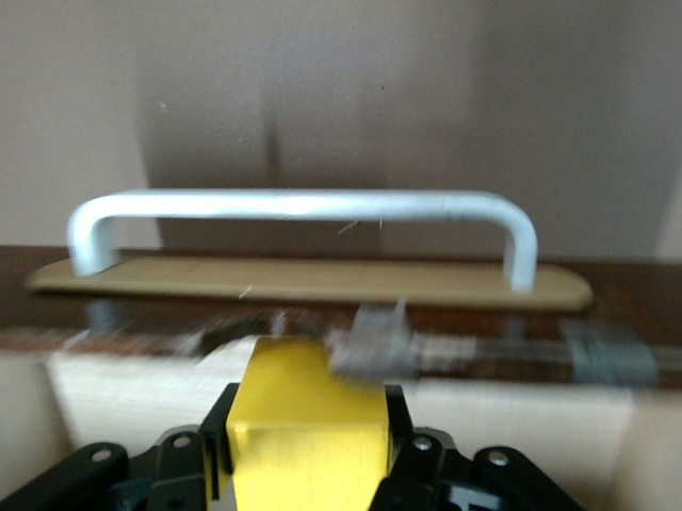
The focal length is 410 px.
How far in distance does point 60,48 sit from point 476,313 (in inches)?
12.68

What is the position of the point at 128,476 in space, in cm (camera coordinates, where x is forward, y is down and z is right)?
(10.8, 5.8, -5.7)

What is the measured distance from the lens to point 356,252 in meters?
0.32

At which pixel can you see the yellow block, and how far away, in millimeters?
(309, 437), 118 millimeters

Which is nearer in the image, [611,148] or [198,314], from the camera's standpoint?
[198,314]

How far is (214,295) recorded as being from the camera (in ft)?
0.48

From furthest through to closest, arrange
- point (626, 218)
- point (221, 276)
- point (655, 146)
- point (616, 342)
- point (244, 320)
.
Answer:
point (626, 218) → point (655, 146) → point (221, 276) → point (244, 320) → point (616, 342)

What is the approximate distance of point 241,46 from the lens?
26.7 cm

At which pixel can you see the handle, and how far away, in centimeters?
(304, 204), 14.4 centimeters

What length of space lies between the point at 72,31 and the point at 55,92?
4.5 centimetres

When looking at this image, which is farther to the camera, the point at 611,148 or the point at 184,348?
the point at 611,148

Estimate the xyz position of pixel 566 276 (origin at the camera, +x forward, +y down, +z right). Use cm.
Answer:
(15.0, 0.7, 8.2)

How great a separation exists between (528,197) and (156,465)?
269 millimetres

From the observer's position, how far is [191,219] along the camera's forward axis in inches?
12.65

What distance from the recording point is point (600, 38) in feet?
0.80

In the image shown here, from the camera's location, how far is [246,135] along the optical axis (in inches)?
11.41

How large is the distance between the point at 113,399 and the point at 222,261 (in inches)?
12.25

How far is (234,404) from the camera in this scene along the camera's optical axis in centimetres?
12.5

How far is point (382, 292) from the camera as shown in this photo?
0.473 feet
